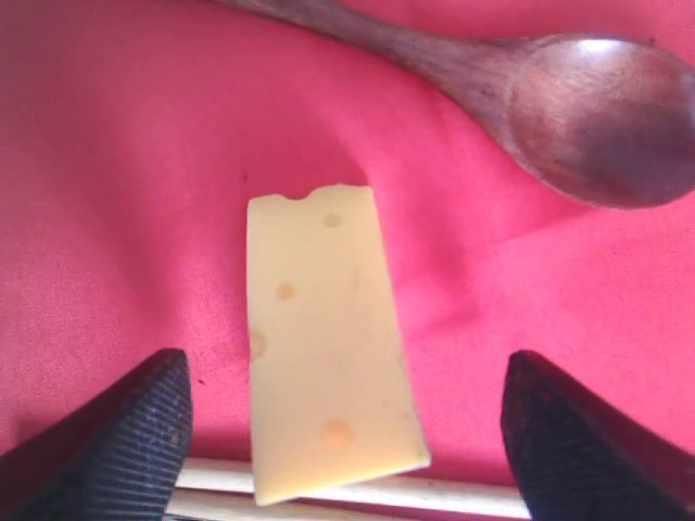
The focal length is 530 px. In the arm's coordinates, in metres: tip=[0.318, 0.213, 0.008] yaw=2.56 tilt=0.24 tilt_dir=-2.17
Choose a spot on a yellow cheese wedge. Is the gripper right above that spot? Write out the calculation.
Yellow cheese wedge: at (333, 417)
Spot straight below the gripper: (352, 389)
Gap right in the picture ≈ -0.004 m
Gap up in the picture ≈ 0.003 m
Picture right, in the arm's axes = (cos(yaw), sin(yaw)) = (cos(2.56), sin(2.56)) = (-0.836, 0.549)
Picture up, in the arm's axes = (-sin(yaw), cos(yaw)) = (-0.549, -0.836)
Move = gap right × picture right + gap up × picture up = -0.004 × (-0.836, 0.549) + 0.003 × (-0.549, -0.836) = (0.002, -0.005) m
Goal = tip + move = (0.318, 0.213) + (0.002, -0.005) = (0.320, 0.208) m
Distance to move = √(0.002² + (-0.005)²) = 0.005 m
Lined up (within 0.02 m)? 0.005 < 0.02, so yes
